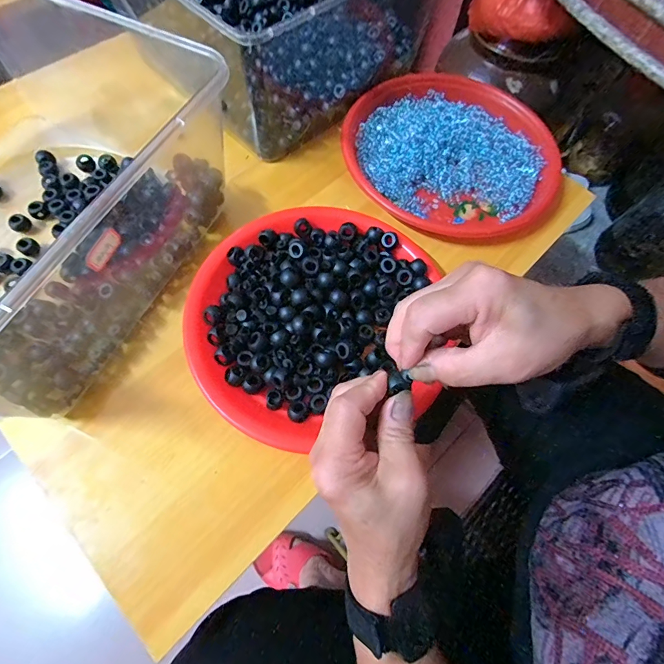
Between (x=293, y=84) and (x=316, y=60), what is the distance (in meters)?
0.041

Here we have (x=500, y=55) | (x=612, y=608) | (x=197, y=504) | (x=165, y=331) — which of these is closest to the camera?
(x=612, y=608)

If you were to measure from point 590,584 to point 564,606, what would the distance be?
0.83 inches

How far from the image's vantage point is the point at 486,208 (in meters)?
0.428

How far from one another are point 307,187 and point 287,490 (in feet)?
1.021

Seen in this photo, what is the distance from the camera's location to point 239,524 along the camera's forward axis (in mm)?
295

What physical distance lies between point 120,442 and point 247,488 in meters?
0.111

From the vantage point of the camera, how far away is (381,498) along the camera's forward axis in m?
0.206

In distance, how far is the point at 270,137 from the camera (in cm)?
42.8

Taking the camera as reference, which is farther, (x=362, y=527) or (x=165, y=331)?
(x=165, y=331)

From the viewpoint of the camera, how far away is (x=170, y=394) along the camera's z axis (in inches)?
12.91

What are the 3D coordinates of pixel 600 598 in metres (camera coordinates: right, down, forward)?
(0.148, 0.146, 0.211)

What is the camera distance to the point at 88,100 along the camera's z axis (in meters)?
0.457

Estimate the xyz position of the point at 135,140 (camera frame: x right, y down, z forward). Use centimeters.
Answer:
(-22.6, -22.1, 44.2)

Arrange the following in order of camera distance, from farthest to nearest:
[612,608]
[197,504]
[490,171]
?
[490,171] → [197,504] → [612,608]

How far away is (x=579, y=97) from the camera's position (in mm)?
917

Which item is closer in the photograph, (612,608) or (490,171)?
(612,608)

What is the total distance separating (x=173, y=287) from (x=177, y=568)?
0.774ft

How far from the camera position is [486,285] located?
0.201 m

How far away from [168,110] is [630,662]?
0.624m

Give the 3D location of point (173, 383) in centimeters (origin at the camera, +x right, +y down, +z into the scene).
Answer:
(-13.7, 4.5, 33.2)

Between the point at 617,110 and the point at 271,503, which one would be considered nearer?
the point at 271,503

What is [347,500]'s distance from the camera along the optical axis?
206 millimetres
